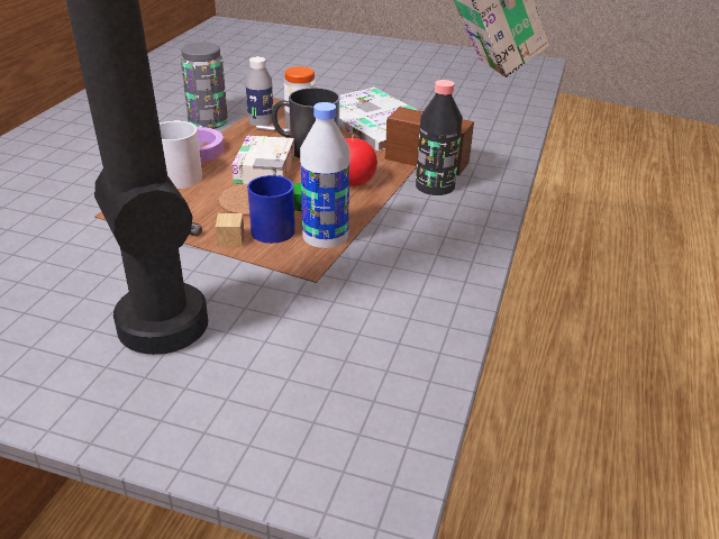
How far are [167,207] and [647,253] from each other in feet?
7.601

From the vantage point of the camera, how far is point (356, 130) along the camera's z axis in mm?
1380

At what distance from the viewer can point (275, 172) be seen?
120.6 cm

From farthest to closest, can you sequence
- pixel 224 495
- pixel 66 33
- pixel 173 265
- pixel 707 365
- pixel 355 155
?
pixel 707 365, pixel 66 33, pixel 355 155, pixel 173 265, pixel 224 495

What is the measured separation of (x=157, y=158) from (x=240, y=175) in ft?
1.485

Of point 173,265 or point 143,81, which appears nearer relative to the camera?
point 143,81

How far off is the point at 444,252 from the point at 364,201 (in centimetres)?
18.5

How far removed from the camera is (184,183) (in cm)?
120.4

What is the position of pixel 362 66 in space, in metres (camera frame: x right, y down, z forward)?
(0.007, -0.485, 1.718)

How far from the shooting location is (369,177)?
1202mm

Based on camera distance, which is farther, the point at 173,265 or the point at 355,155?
the point at 355,155

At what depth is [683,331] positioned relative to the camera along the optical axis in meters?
2.326

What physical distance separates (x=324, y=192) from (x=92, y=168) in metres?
0.490

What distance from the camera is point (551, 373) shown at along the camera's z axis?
2152mm

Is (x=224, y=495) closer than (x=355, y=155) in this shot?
Yes

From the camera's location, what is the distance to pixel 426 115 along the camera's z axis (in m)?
1.150

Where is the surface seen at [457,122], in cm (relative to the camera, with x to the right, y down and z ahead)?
(15.7, -23.4, 114.6)

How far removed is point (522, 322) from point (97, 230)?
5.171 feet

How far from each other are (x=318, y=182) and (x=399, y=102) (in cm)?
54.9

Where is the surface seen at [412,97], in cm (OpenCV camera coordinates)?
(11.6, -37.6, 156.9)

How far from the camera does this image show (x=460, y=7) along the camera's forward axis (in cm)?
91.5

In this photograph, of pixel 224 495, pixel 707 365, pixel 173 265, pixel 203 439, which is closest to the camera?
pixel 224 495

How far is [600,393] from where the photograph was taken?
2087 millimetres
